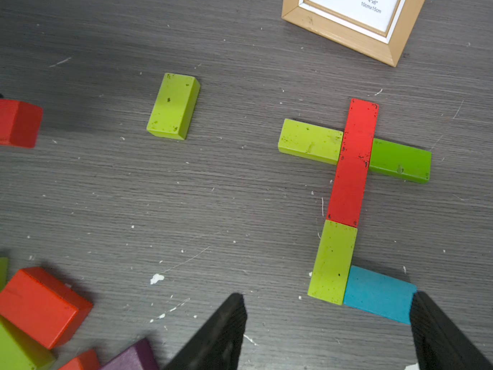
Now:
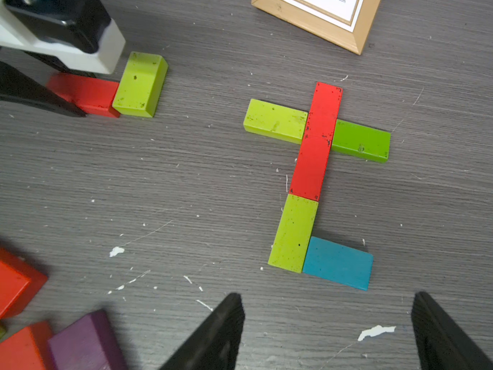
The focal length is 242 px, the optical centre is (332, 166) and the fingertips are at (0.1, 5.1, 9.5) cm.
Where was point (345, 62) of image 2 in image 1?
[379, 75]
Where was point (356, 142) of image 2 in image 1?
[395, 162]
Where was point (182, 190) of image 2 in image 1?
[218, 214]
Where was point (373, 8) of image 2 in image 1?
[412, 18]
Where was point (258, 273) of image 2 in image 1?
[296, 303]
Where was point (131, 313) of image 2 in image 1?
[173, 343]
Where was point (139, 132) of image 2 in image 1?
[175, 155]
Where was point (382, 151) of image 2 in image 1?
[423, 171]
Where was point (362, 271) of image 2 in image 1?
[405, 303]
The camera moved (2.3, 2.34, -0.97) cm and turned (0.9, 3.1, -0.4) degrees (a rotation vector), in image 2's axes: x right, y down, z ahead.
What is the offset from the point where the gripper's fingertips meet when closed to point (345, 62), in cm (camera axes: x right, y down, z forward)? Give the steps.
Same point in image 1: (379, 75)
Lens distortion: small
Corrected for the turn = (379, 75) rotated by (-0.9, -3.1, 0.4) degrees = (366, 80)
Parallax in x = 366 - 345 = 21 px
Pixels from centre = 366 - 332 = 34 px
Depth = (focal length · move right - pixels from centre · move ahead) / parallax = (242 · 2.3 - 34 · (-0.97)) / 21 = (556.6 - (-32.98)) / 21 = 589.58 / 21 = 28.1 cm
Right of the camera ≈ 1.6 cm
Down from the camera ≈ -11.3 cm
Offset = (right, down, depth) - fingertips = (1.6, -11.3, 28.1) - (0.1, 5.1, 9.5) = (1.5, -16.4, 18.6) cm
Would closing now pinch that exact spot? no
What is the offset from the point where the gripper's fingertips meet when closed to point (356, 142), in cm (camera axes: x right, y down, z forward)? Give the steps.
Same point in image 1: (395, 162)
Lens distortion: small
Corrected for the turn = (395, 162) rotated by (-0.9, -3.1, 0.4) degrees = (381, 166)
Parallax in x = 381 - 356 = 25 px
Pixels from centre = 381 - 332 = 49 px
Depth = (focal length · move right - pixels from centre · move ahead) / parallax = (242 · 2.3 - 49 · (-0.97)) / 25 = (556.6 - (-47.53)) / 25 = 604.13 / 25 = 24.2 cm
Right of the camera ≈ 2.5 cm
Down from the camera ≈ -2.2 cm
Offset = (right, down, depth) - fingertips = (2.5, -2.2, 24.2) - (0.1, 5.1, 9.5) = (2.4, -7.3, 14.7) cm
Would closing now pinch that exact spot? no
